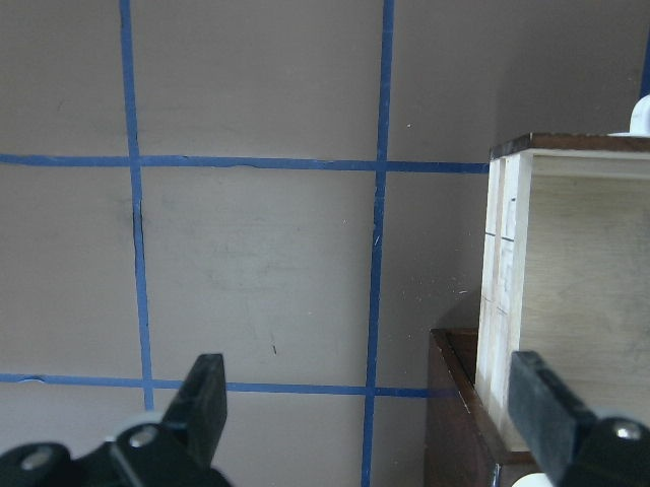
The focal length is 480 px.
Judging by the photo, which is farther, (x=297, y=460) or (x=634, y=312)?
(x=297, y=460)

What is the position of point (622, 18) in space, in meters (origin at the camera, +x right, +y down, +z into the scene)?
(0.261, -0.202, 0.426)

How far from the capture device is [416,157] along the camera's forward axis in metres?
0.456

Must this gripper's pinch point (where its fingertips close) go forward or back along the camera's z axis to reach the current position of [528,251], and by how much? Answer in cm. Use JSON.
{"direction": "forward", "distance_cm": 19.8}

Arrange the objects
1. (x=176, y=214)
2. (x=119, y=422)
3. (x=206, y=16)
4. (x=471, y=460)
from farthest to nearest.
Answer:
1. (x=119, y=422)
2. (x=176, y=214)
3. (x=206, y=16)
4. (x=471, y=460)

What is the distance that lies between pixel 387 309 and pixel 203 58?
11.89 inches

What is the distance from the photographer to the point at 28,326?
50.1 centimetres

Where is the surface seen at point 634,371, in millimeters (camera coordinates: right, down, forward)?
(230, 99, 362)

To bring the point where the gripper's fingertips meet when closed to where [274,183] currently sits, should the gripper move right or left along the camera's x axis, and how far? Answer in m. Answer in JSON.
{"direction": "left", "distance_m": 0.068}

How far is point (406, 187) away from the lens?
0.462 m

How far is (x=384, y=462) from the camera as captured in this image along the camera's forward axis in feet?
1.720

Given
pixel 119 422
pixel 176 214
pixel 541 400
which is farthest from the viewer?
pixel 119 422

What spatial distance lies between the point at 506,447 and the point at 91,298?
41.5 centimetres

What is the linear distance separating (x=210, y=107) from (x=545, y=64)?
31.4cm

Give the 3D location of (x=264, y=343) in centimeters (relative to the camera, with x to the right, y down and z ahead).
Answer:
(-7.2, 10.6, 49.9)

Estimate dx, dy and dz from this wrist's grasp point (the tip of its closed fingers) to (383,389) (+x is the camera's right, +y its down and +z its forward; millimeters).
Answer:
(42, 118, 347)

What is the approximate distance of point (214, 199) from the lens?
46.9cm

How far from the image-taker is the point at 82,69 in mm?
446

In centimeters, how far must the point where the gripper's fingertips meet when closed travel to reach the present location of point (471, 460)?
23.1

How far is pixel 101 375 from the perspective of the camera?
1.678ft

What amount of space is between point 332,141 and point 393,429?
1.030ft

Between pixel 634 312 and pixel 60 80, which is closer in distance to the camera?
pixel 634 312

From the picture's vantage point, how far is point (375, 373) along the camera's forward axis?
502 millimetres

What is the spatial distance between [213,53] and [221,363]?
0.375 m

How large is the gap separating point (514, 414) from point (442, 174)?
0.345 meters

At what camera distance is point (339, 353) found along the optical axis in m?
0.498

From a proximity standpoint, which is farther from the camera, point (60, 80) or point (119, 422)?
point (119, 422)
